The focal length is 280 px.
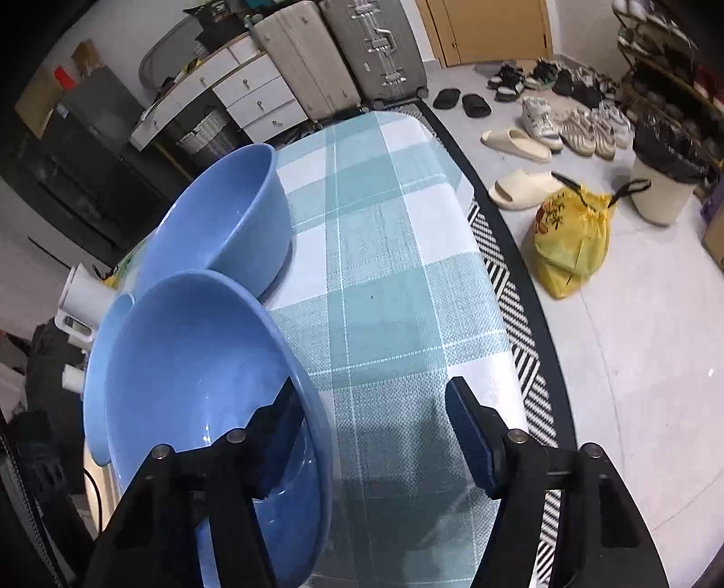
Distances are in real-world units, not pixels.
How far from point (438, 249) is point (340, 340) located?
0.301ft

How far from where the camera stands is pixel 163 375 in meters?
0.147

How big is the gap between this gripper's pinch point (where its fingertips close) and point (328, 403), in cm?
5.5

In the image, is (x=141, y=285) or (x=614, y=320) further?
(x=614, y=320)

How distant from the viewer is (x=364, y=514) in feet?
0.439

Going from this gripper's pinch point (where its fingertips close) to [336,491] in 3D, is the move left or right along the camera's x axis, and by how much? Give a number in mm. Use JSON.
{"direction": "left", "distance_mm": 24}

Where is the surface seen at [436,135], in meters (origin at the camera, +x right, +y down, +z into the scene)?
(0.245, -0.704, 0.923)

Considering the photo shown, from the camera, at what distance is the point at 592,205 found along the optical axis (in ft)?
1.299

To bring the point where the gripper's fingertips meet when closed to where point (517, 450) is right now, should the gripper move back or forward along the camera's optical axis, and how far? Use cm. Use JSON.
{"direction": "back", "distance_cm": 6.1}

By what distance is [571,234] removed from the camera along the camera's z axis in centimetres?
45.0

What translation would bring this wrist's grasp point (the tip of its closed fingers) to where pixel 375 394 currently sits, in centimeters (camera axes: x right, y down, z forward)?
(0.0, 1.2, 3.3)

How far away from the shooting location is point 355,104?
1123mm

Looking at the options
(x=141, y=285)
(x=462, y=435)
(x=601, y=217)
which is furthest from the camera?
(x=601, y=217)

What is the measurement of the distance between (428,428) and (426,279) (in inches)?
3.72

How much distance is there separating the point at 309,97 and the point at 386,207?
133.3cm

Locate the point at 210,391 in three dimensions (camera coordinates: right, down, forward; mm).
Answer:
(-115, 54, 165)

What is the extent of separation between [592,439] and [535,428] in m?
0.149

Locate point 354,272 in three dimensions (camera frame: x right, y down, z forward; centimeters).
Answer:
(-1.4, -3.0, 20.4)

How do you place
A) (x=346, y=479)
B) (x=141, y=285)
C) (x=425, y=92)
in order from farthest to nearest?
(x=425, y=92) → (x=141, y=285) → (x=346, y=479)

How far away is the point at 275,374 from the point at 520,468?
0.137m

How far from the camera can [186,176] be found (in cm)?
141.5

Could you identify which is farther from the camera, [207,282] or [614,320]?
[614,320]

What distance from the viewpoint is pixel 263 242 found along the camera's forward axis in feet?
0.564

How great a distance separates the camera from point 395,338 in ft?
0.567

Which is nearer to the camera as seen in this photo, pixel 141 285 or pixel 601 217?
pixel 141 285

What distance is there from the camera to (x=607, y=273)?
52.7cm

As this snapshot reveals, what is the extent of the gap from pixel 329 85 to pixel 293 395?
1.474 m
